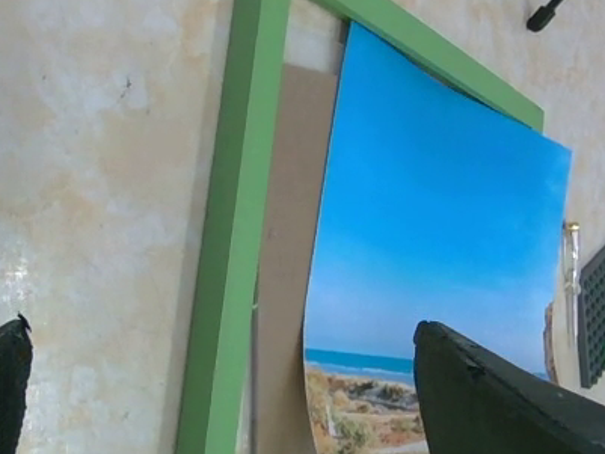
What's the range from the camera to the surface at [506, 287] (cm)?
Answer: Somewhere near 53.3 cm.
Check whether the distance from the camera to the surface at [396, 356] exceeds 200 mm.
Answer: yes
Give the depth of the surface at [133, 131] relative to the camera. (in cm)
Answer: Depth: 28.6 cm.
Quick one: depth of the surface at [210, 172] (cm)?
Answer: Approximately 32.2 cm.
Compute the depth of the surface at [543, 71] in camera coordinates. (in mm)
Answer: Looks like 643 mm.
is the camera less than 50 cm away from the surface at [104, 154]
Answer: yes
